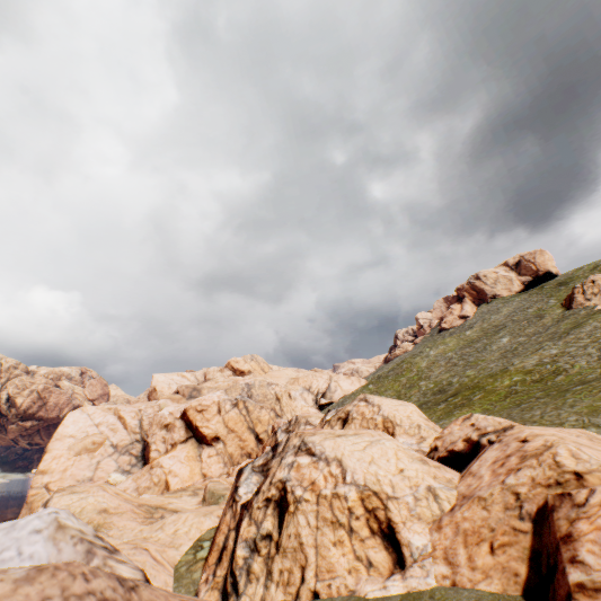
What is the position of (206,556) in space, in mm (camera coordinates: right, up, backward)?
(-4964, -13618, -18458)

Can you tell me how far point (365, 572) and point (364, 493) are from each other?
106 inches

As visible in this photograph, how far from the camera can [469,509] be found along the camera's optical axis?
1240 cm

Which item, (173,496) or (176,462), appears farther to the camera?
(176,462)

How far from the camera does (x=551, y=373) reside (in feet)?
140

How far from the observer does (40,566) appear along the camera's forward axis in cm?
497

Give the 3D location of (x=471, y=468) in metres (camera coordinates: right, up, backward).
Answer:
(7.53, -7.53, -15.95)

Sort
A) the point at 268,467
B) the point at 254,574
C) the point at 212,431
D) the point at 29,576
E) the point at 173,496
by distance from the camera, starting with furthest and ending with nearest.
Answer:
the point at 212,431 → the point at 173,496 → the point at 268,467 → the point at 254,574 → the point at 29,576

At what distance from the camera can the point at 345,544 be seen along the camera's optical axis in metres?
13.8

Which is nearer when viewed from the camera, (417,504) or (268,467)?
(417,504)

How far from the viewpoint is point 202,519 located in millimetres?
22283

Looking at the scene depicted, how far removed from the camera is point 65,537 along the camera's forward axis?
7874 millimetres

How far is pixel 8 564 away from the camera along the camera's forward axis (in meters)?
6.78

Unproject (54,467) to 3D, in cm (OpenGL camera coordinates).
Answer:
(-4434, -3047, -6265)

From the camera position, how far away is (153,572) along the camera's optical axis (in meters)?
17.3

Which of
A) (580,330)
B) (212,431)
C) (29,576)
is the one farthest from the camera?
(212,431)

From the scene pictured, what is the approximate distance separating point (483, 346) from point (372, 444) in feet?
222

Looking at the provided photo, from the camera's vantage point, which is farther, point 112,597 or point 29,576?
point 112,597

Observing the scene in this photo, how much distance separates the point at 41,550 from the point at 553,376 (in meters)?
48.7

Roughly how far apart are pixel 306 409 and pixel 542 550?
70.4 meters

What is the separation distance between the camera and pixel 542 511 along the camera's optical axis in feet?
34.9

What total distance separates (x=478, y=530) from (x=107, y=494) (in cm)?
3015

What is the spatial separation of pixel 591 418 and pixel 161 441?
63805 millimetres
